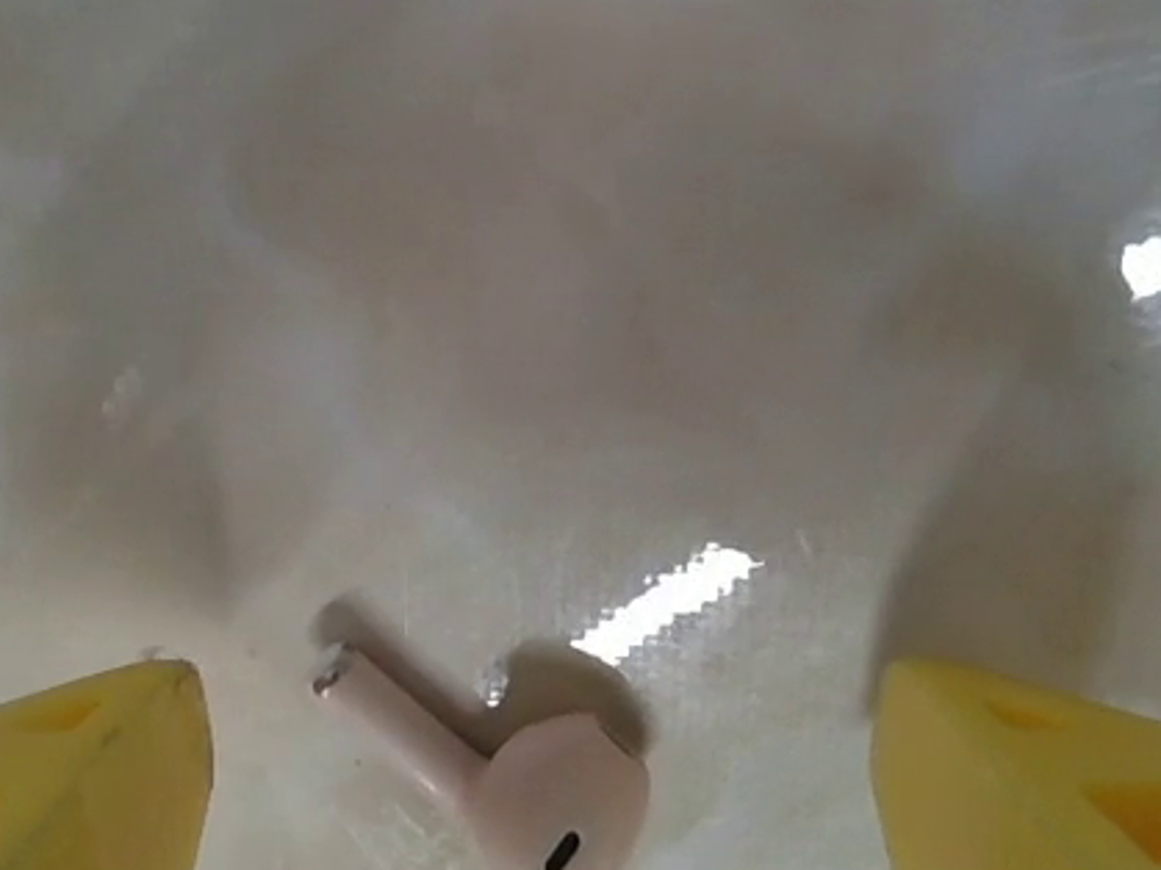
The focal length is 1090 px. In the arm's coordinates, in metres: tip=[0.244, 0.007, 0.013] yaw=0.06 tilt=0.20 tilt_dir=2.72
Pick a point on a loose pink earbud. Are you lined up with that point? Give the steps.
Loose pink earbud: pixel (511, 782)
Going straight down, the gripper lands at: (554, 663)
Offset right in the image: about -0.005 m
Offset up in the image: about -0.013 m
Image right, in the arm's axes = (cos(yaw), sin(yaw)) = (cos(0.06), sin(0.06)) = (0.998, 0.060)
Image up, in the arm's axes = (-sin(yaw), cos(yaw)) = (-0.060, 0.998)
Move = offset right * image right + offset up * image up = -0.005 * (0.998, 0.060) + (-0.013) * (-0.060, 0.998) = (-0.004, -0.013) m
New position = tip + move = (0.244, 0.007) + (-0.004, -0.013) = (0.240, -0.006) m
Length of the move = sqrt((-0.004)^2 + (-0.013)^2) = 0.014 m
Lined up (within 0.02 m)? 0.014 < 0.02, so yes
